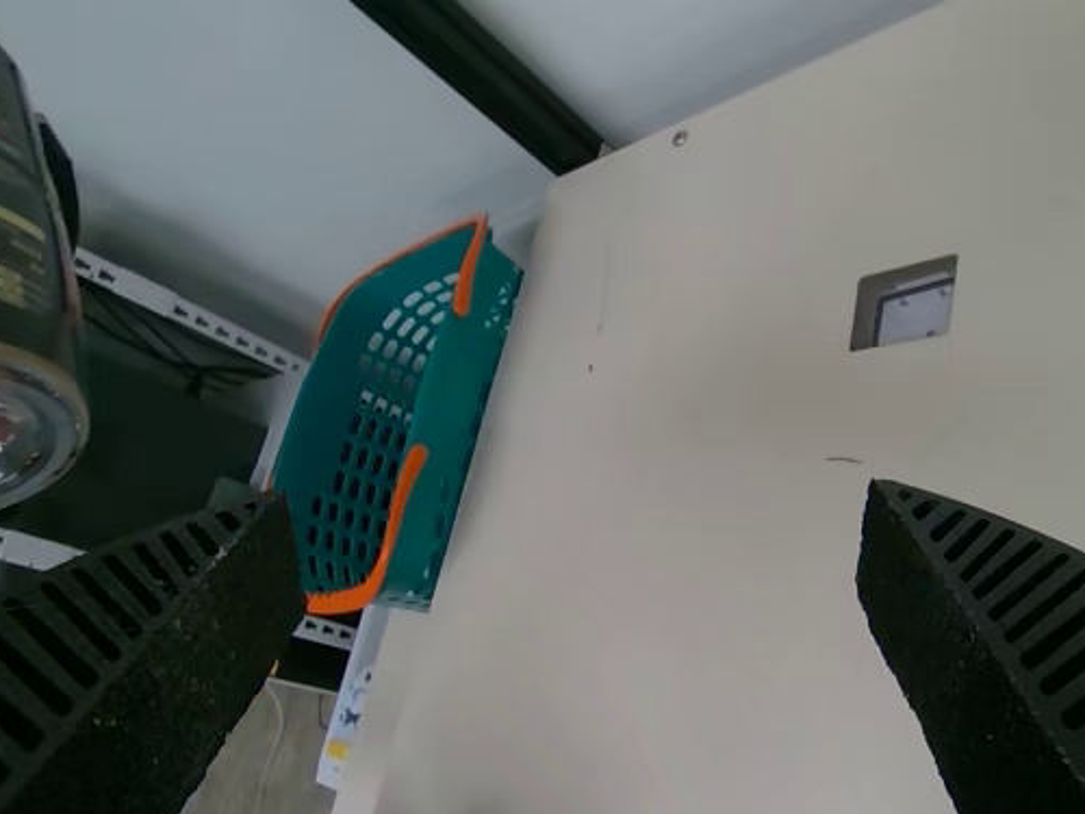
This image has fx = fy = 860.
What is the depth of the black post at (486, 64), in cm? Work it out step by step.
True span ≈ 5.2 cm
Edge pixels: (461, 94), (502, 46)
Apparent span = √((502 − 461)² + (94 − 46)²) = 63 px
Distance from the camera = focal length × true span ÷ apparent span = 860 × 5.2 ÷ 63 = 71.0 cm
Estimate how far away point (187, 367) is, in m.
1.33
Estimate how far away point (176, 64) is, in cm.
85.1
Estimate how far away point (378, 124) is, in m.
0.87
